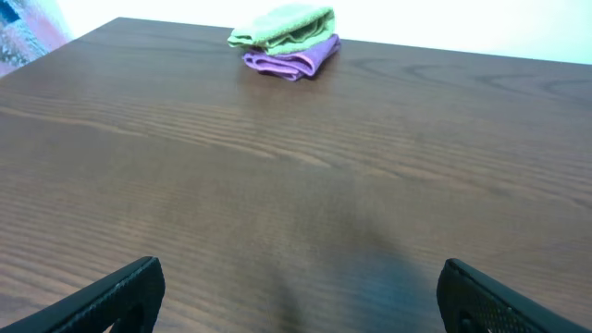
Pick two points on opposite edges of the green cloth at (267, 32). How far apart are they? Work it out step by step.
Actual size ≈ 16.9 cm
Edge pixels: (227, 40), (334, 19)
Size in the image = sqrt((334 - 227)^2 + (40 - 19)^2) = 109 px
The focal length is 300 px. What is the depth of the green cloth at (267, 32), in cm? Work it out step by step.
Distance = focal length * actual size / size in the image = 300 * 16.9 / 109 = 46.5 cm
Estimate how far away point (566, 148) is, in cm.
35.0
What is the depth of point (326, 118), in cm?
38.9
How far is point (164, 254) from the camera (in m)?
0.250
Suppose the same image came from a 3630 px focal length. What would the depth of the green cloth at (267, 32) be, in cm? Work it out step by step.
Distance = focal length * actual size / size in the image = 3630 * 16.9 / 109 = 562.8 cm
